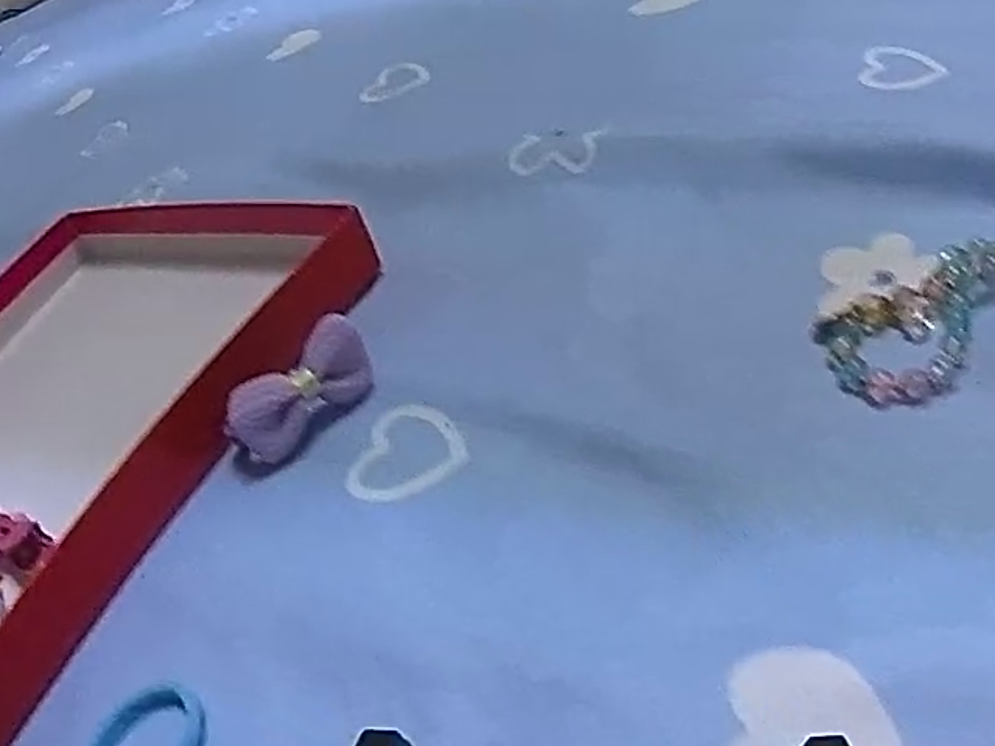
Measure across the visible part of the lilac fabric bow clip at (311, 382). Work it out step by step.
Actual span ≈ 4.9 cm
Opposite edges: (237, 443), (361, 342)
Apparent span = sqrt((361 - 237)^2 + (443 - 342)^2) = 160 px
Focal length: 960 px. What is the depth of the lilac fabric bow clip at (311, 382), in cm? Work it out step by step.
Depth = focal length * actual span / apparent span = 960 * 4.9 / 160 = 29.4 cm
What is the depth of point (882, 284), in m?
0.267
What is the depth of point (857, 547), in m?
0.212
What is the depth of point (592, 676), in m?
0.206
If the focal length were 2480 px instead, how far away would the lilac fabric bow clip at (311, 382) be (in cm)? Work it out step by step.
Depth = focal length * actual span / apparent span = 2480 * 4.9 / 160 = 76.0 cm
